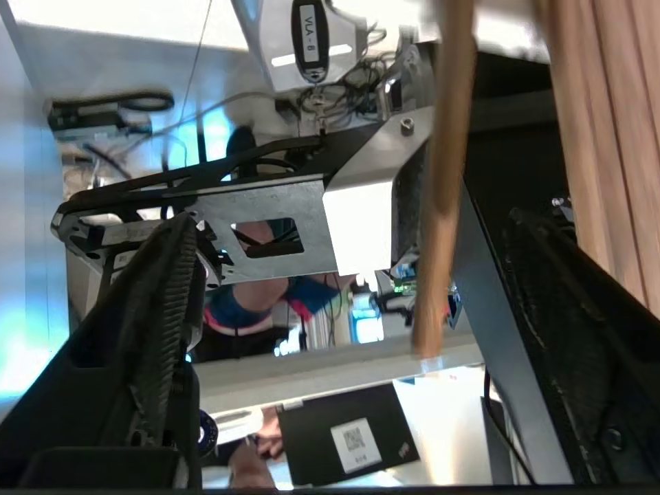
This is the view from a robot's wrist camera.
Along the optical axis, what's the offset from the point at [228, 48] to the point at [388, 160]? -82.9 cm
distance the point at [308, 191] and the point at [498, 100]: 14.7 cm
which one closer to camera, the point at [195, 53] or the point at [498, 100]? the point at [498, 100]
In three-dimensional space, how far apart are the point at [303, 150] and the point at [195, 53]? 97.9 cm
